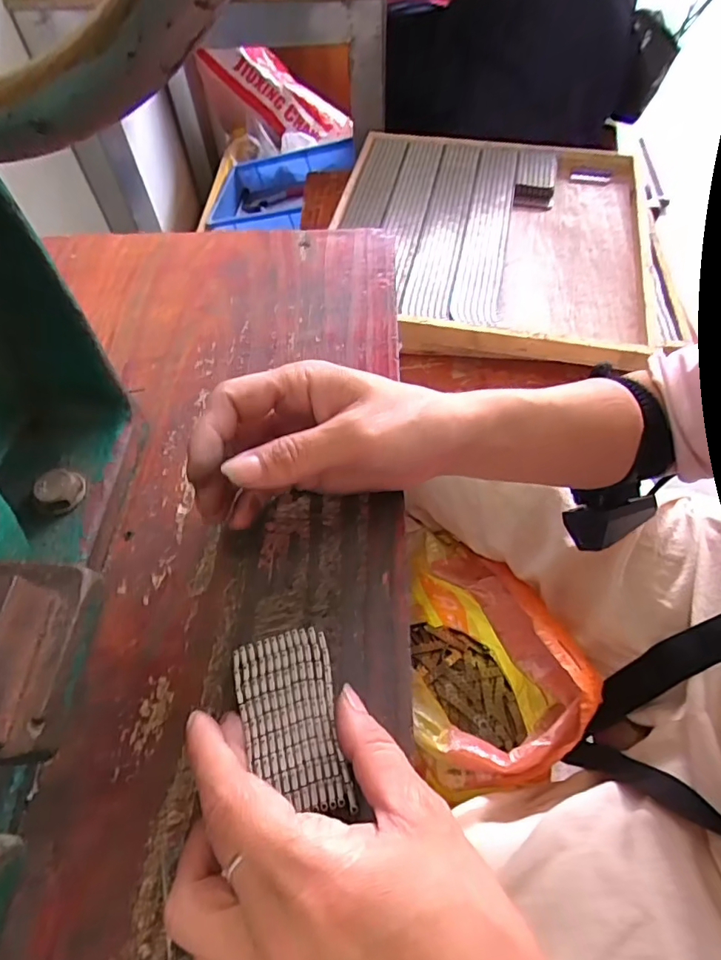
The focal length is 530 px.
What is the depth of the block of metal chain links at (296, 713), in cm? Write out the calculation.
Endpoints: (302, 627), (345, 822)
Physical span ≈ 8.0 cm
Apparent span = √((345 - 302)² + (822 - 627)²) = 200 px
Depth = focal length · physical span / apparent span = 530 · 8.0 / 200 = 21.2 cm
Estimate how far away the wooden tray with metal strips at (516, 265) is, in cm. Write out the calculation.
Endpoints: (330, 228), (655, 250)
Physical span ≈ 41.3 cm
Apparent span = √((655 - 330)² + (250 - 228)²) = 326 px
Depth = focal length · physical span / apparent span = 530 · 41.3 / 326 = 67.1 cm
